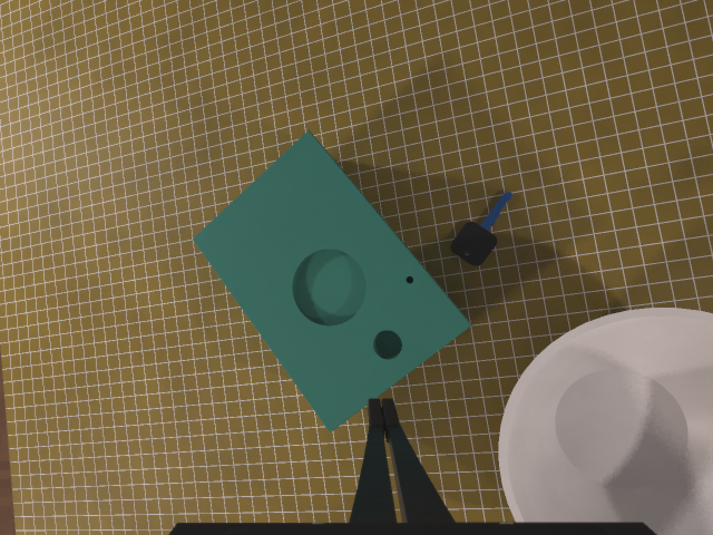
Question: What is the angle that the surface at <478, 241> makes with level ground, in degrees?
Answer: 0 degrees

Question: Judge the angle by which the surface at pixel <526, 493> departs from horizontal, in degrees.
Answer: 59 degrees

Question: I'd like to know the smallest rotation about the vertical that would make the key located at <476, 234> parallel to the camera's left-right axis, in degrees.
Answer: 54 degrees

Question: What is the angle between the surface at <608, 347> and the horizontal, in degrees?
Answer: 48 degrees

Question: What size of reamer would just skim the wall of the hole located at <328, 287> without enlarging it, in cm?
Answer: 5 centimetres

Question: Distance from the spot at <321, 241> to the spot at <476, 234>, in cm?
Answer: 11 centimetres

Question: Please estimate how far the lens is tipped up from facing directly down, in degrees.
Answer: 13 degrees

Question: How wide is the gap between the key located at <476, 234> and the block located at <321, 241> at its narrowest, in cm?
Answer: 2 centimetres

